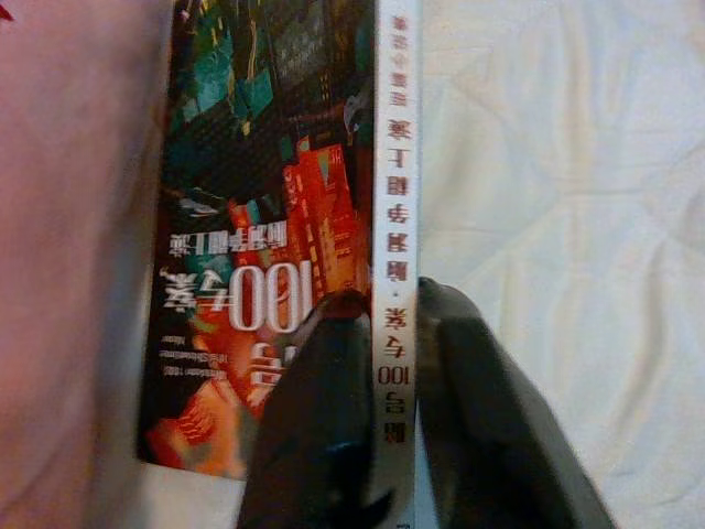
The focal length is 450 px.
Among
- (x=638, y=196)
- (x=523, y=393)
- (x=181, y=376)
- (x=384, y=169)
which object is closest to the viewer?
(x=523, y=393)

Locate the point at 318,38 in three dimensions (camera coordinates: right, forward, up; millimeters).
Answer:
(-9, 130, 65)

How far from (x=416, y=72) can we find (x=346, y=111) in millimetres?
35

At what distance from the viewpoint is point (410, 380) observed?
0.271 feet

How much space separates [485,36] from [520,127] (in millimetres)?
72

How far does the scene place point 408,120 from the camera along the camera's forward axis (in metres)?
0.09

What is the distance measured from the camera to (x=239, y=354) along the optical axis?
0.480ft

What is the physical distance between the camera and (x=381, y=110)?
0.09 metres

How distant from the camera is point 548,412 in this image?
0.07 m

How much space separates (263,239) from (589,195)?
0.522ft

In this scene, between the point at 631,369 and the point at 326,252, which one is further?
the point at 631,369

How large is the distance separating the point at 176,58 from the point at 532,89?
7.17 inches

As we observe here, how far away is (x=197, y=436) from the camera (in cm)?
15.4

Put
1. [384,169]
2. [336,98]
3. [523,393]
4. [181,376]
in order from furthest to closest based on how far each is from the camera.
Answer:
[181,376] → [336,98] → [384,169] → [523,393]

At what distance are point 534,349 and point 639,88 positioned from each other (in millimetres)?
160

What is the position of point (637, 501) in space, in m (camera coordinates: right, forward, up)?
(0.103, 0.162, -0.086)

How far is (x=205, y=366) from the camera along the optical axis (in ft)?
0.50

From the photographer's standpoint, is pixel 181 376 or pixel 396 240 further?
pixel 181 376

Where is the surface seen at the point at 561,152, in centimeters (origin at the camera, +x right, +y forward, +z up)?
(10.6, 22.6, 5.5)

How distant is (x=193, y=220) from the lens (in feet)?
0.55

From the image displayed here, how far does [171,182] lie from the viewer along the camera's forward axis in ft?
0.57

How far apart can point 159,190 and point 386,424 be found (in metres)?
0.14
